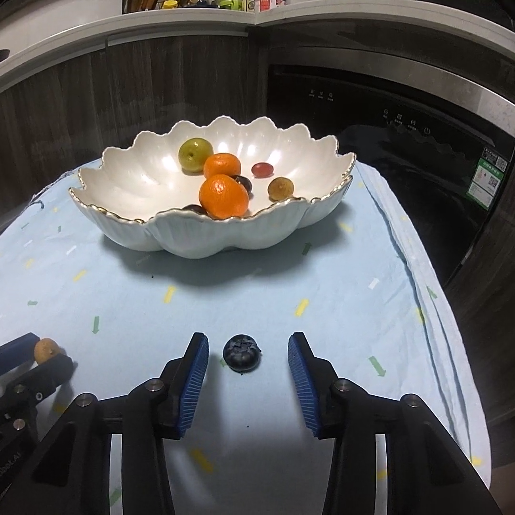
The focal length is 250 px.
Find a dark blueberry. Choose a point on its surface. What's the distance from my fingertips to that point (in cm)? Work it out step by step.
Where the fingertips would meet: at (249, 340), depth ≈ 12.9 cm
Dark blueberry: at (241, 352), depth ≈ 13.1 cm
Ahead = object depth − fingertip depth = 13.1 − 12.9 = 0.2 cm
Right of the fingertips ≈ -0.4 cm
Down from the fingertips ≈ 0.8 cm
Distance = √(ahead² + right² + down²) = √(0.2² + (-0.4)² + 0.8²) = 0.9 cm
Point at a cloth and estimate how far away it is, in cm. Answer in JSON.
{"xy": [324, 277], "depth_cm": 18.3}
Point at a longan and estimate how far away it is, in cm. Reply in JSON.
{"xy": [45, 350], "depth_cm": 11.5}
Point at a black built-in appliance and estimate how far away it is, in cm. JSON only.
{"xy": [403, 130], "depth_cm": 29.4}
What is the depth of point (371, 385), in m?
0.12
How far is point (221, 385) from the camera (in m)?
0.13
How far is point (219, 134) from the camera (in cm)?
31.9
